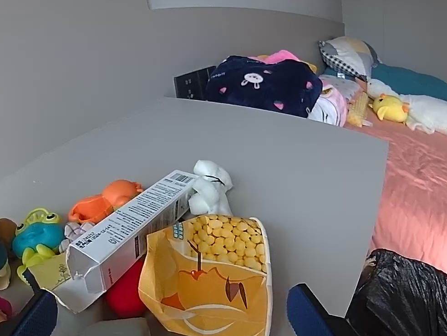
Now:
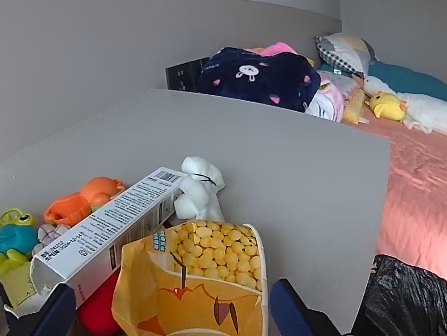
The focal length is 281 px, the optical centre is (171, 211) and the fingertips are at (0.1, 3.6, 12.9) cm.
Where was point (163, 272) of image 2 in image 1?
[182, 257]
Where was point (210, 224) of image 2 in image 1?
[221, 217]
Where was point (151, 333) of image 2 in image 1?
[173, 308]
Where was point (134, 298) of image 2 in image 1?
[158, 278]
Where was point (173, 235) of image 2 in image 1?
[189, 226]
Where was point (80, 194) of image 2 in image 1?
[102, 196]
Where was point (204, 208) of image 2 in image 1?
[215, 204]
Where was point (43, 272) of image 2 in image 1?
[76, 259]
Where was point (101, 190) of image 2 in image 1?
[123, 193]
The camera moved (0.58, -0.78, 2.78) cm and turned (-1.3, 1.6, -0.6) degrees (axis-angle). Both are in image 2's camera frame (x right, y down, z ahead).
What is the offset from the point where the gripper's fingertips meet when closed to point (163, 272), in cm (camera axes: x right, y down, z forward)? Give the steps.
Same point in image 1: (182, 257)
Lens distortion: small
Corrected for the turn = (182, 257) rotated by (1.3, -1.6, 0.6) degrees = (174, 251)
Shift in y = 251 - 272 = -21 px
Pixels from centre = 251 - 211 = 40 px
Depth = (focal length · move down - pixels from centre · move ahead) / shift = (281 · (-0.78) - 40 · 2.78) / (-21) = (-219.18 - 111.2) / (-21) = -330.38 / (-21) = 15.7 cm
Right of the camera = (x - centre x) · depth / focal length = (163 - 171) · 15.7 / 281 = -0.4 cm
Down from the camera = (y - centre y) · depth / focal length = (272 - 211) · 15.7 / 281 = 3.4 cm
From the fingertips = (right, down, depth) - fingertips = (-0.4, 3.4, 15.7) - (0.1, 3.6, 12.9) = (-0.5, -0.2, 2.8) cm
Between the fingers? no
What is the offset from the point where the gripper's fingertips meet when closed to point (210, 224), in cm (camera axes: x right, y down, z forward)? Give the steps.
Same point in image 1: (221, 217)
Lens distortion: small
Corrected for the turn = (221, 217) rotated by (1.3, -1.6, 0.6) degrees = (213, 211)
Shift in y = 211 - 224 = -13 px
Pixels from centre = 211 - 211 = 0 px
Depth = (focal length · move down - pixels from centre · move ahead) / shift = (281 · (-0.78) - 0 · 2.78) / (-13) = (-219.18 - 0) / (-13) = -219.18 / (-13) = 16.9 cm
Right of the camera = (x - centre x) · depth / focal length = (210 - 171) · 16.9 / 281 = 2.3 cm
Down from the camera = (y - centre y) · depth / focal length = (224 - 211) · 16.9 / 281 = 0.8 cm
From the fingertips = (right, down, depth) - fingertips = (2.3, 0.8, 16.9) - (0.1, 3.6, 12.9) = (2.2, -2.8, 4.0) cm
Between the fingers? no
